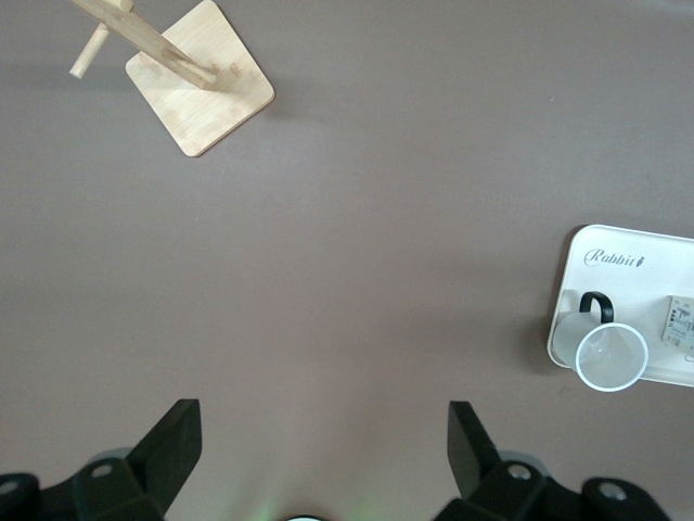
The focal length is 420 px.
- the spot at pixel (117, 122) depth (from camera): 0.621 metres.
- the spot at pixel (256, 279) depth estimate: 0.648 metres.
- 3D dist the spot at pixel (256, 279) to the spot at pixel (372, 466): 0.359 metres.
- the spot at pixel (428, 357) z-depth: 0.657 metres.
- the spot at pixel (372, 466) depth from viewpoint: 0.688 metres.
